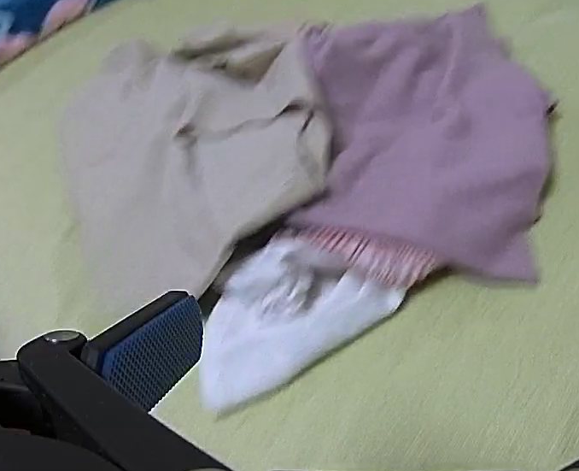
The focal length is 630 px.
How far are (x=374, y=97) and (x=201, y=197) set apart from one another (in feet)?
0.454

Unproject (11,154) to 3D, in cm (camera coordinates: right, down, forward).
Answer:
(-29.8, -7.5, 62.5)

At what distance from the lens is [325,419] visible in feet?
1.016

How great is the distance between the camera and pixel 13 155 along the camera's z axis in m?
0.624

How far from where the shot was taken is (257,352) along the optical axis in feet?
1.075

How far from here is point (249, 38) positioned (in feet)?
1.817

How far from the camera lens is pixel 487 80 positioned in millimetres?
429

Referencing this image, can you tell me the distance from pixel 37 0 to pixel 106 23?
4.82 inches

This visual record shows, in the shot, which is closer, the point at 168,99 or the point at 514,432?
the point at 514,432

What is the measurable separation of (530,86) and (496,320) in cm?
19.6

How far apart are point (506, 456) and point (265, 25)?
548 mm

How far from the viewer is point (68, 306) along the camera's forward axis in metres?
0.439

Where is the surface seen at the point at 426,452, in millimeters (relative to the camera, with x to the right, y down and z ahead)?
(60, 103, 281)

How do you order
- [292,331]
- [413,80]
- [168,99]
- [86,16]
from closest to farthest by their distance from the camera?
[292,331] < [413,80] < [168,99] < [86,16]

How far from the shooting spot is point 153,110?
1.777 ft

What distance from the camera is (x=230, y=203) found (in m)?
0.379

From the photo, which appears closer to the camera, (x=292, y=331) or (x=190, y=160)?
(x=292, y=331)

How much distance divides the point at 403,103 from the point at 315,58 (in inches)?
2.84

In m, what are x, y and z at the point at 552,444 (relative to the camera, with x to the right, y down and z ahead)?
(0.116, 0.099, 0.263)

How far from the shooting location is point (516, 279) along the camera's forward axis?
1.091 feet

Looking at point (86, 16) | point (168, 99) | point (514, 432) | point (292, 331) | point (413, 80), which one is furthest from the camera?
point (86, 16)

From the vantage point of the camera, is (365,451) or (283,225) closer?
(365,451)

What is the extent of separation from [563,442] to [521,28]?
389 millimetres
